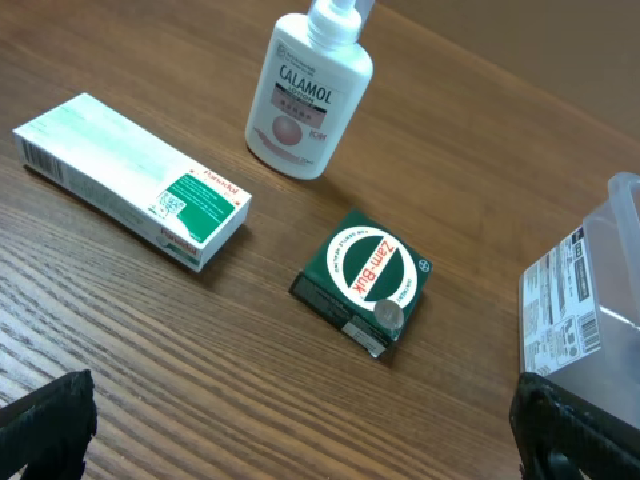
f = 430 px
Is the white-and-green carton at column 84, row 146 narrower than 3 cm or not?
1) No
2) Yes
1)
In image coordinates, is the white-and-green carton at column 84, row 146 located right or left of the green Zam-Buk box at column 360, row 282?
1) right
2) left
2)
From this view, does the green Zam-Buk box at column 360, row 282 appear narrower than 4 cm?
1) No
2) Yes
1)
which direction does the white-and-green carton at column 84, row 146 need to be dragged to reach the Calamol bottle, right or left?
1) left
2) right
2)
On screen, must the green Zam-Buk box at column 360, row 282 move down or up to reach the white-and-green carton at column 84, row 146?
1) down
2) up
2)
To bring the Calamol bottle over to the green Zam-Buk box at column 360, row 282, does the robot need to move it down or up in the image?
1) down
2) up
1)
